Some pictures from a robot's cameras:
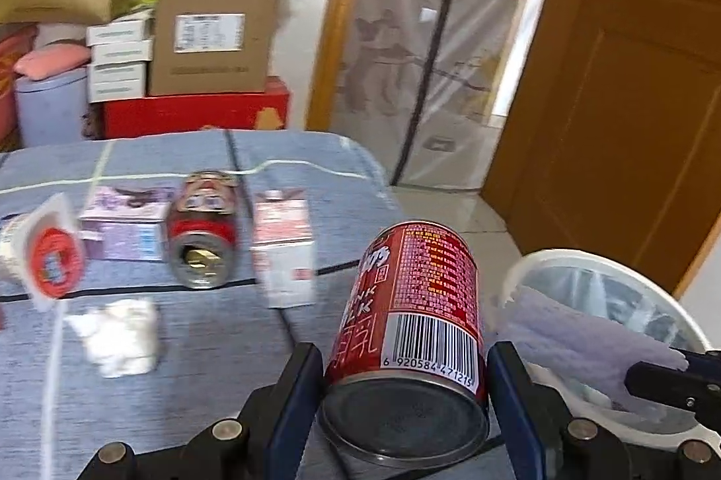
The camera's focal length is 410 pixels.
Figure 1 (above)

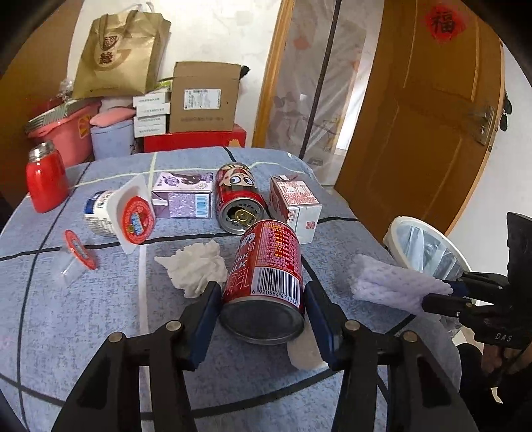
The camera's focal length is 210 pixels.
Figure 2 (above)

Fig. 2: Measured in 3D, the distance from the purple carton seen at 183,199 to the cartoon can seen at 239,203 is 65 mm.
